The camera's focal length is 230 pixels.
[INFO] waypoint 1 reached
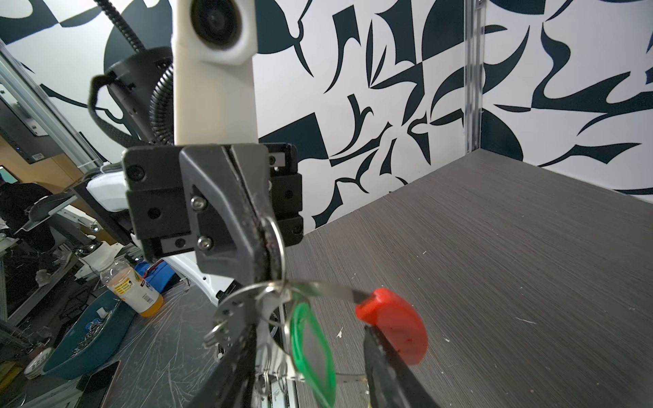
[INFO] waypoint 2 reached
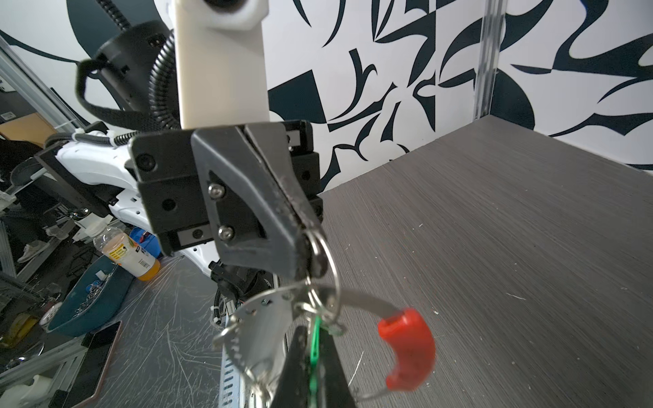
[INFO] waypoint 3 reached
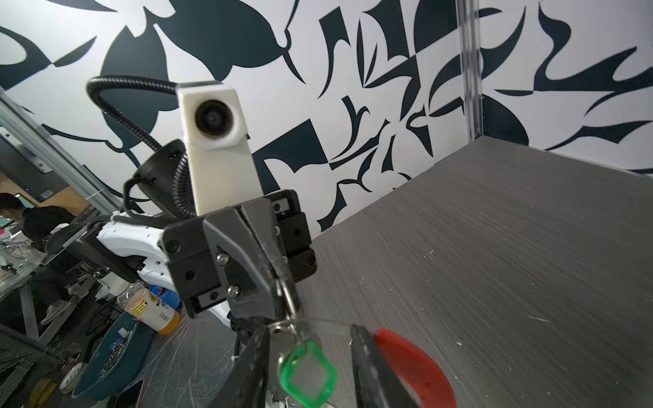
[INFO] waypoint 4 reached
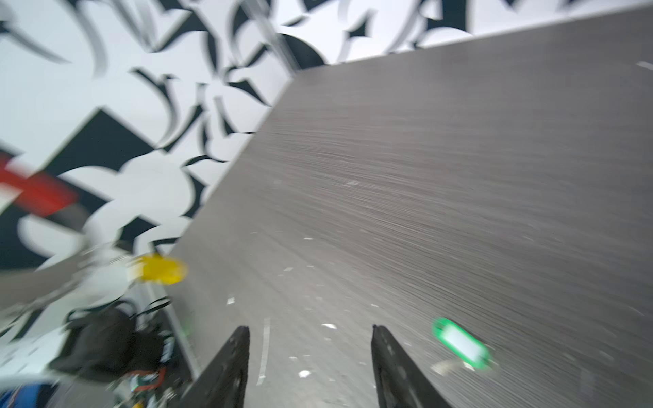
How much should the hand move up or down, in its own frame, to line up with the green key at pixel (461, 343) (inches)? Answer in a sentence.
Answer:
In end-effector coordinates, the vertical delta from the gripper's pointing axis to the green key at pixel (461, 343) is 4.8 inches down.
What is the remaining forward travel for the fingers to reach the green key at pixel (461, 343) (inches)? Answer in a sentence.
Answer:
Along the tool axis, the green key at pixel (461, 343) sits beyond the tool tip by 3.1 inches.
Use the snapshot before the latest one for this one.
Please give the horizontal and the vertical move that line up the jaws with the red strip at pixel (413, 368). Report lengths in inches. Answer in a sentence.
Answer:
Lining up the fingers on the red strip at pixel (413, 368) means moving them 1.9 inches right and 0.8 inches down.
